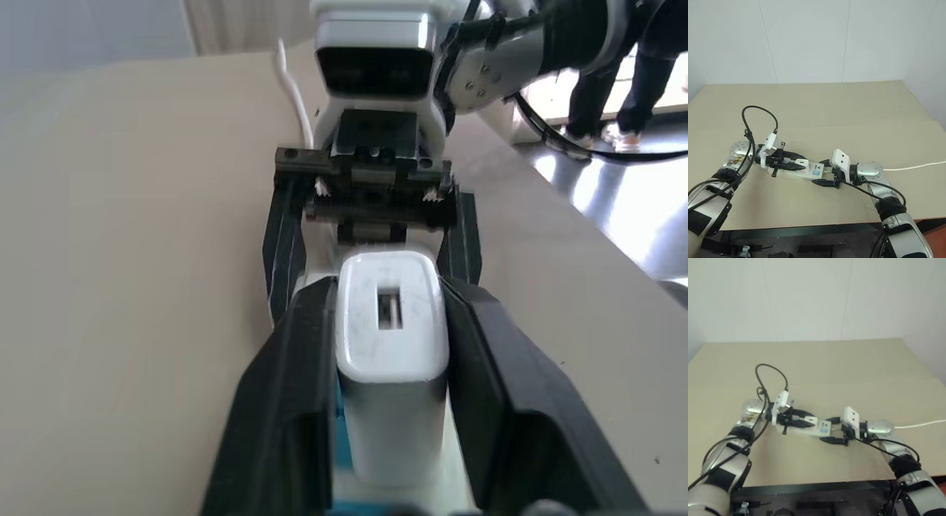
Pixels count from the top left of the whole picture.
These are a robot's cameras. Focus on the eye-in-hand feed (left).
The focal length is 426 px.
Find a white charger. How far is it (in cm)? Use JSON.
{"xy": [389, 370], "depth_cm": 8.0}
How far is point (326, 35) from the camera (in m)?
0.138
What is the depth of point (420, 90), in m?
0.158
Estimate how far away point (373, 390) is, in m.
0.081
